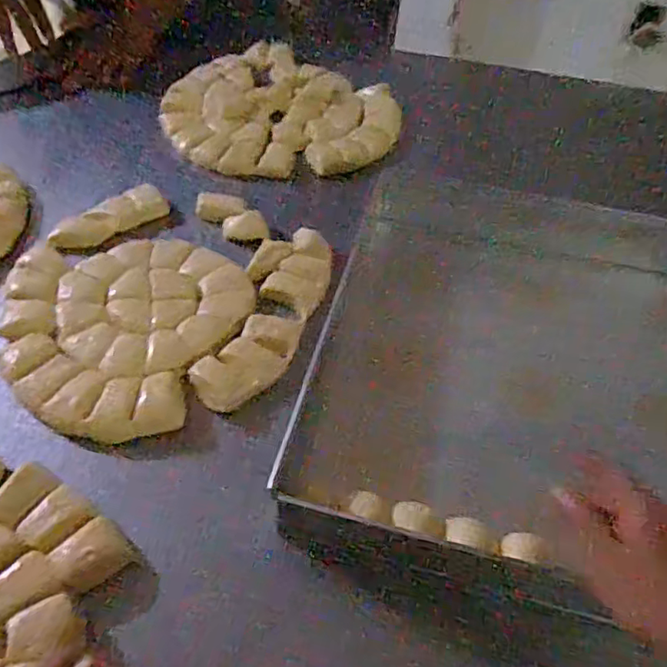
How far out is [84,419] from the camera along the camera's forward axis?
1.577ft

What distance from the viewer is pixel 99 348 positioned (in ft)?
1.709

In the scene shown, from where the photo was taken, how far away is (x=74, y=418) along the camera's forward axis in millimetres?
482

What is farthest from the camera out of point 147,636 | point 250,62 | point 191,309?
point 250,62

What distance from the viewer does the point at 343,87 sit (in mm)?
852

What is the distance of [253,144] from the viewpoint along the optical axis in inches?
29.80

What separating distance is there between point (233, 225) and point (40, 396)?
266 mm

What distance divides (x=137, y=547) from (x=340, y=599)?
0.147 m

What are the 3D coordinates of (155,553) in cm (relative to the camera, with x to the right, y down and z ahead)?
(-12.5, 15.5, 41.6)

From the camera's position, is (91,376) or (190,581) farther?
(91,376)

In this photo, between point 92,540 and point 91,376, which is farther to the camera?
point 91,376

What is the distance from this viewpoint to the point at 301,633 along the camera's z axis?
0.375 metres

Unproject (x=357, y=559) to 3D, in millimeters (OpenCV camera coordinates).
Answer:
(16, 154, 402)

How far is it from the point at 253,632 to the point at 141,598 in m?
0.079

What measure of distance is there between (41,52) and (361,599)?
2.837 feet

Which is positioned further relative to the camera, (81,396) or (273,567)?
(81,396)

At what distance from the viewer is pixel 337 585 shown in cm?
39.3

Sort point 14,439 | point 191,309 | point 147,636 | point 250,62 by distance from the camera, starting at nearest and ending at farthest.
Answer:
point 147,636 → point 14,439 → point 191,309 → point 250,62

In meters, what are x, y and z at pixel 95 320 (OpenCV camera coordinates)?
(-0.216, -0.012, 0.538)

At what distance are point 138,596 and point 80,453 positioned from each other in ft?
0.428

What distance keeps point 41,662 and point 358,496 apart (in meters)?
0.223

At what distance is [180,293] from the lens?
1.867 ft

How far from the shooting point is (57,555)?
15.79 inches
